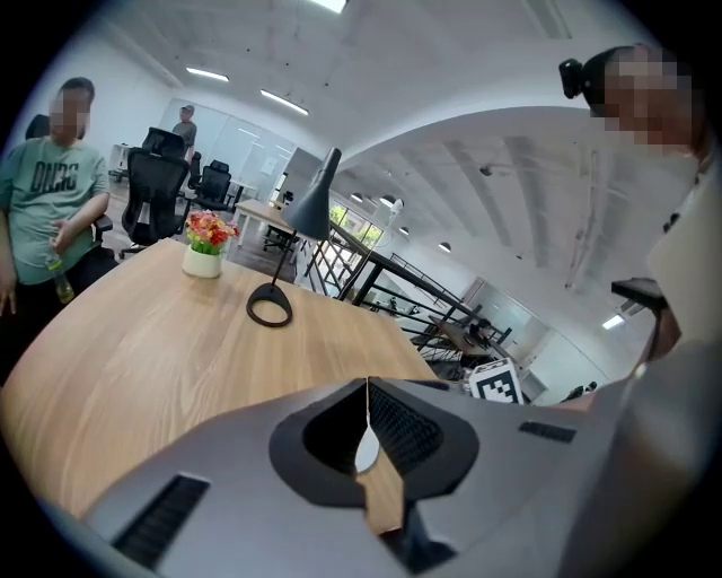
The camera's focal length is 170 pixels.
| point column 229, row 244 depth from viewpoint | 1.52 m |
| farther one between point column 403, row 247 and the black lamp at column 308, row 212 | point column 403, row 247 |
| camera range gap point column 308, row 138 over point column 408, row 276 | 2.08 m |
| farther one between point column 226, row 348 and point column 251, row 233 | point column 251, row 233 |
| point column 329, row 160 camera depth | 0.42 m |
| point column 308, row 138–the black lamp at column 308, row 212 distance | 5.24 m |
